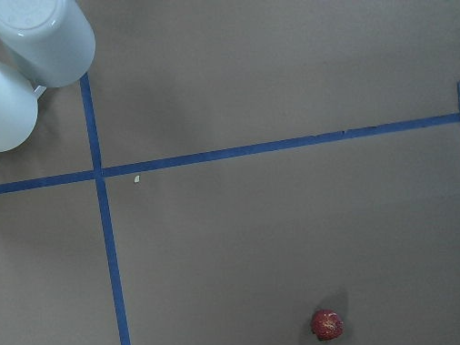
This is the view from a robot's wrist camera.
Input: In this picture, how far from the camera is the red strawberry near column 325, row 322? Answer in cm. Just the number.
Output: 41.5
Input: Across, is the red strawberry near column 325, row 322 bigger than 5 cm? Yes or no?
Output: no
